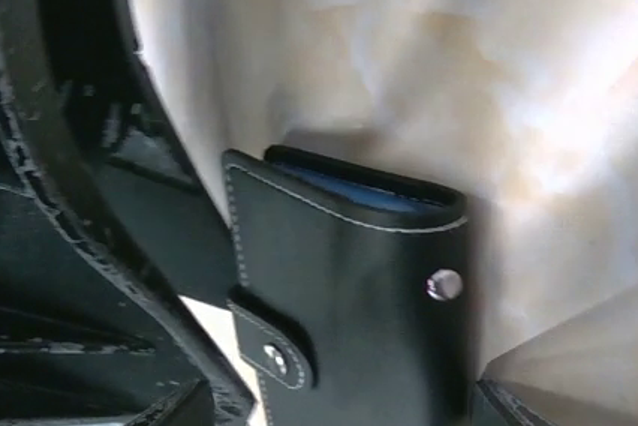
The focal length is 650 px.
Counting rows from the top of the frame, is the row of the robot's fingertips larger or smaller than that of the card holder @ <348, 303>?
larger
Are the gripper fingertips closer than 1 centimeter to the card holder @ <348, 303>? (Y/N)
N
